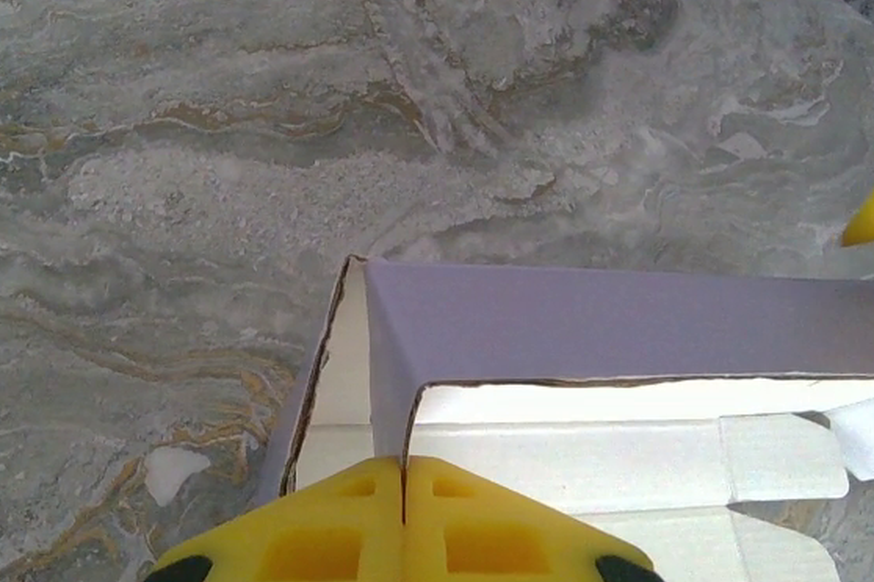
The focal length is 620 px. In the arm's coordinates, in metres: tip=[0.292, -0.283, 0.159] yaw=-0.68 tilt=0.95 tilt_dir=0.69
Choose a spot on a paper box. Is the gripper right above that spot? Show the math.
Paper box: at (685, 365)
Spot straight below the gripper: (292, 545)
Gap right in the picture ≈ 0.046 m
Gap up in the picture ≈ 0.021 m
Picture right, in the arm's axes = (cos(yaw), sin(yaw)) = (cos(-0.68), sin(-0.68)) = (0.778, -0.629)
Picture up, in the arm's axes = (-sin(yaw), cos(yaw)) = (0.629, 0.778)
Move = gap right × picture right + gap up × picture up = 0.046 × (0.778, -0.629) + 0.021 × (0.629, 0.778) = (0.049, -0.013) m
Goal = tip + move = (0.292, -0.283) + (0.049, -0.013) = (0.341, -0.296) m
Distance to move = √(0.049² + (-0.013)²) = 0.051 m
Lined up (within 0.02 m)? 0.051 ≥ 0.02, so no
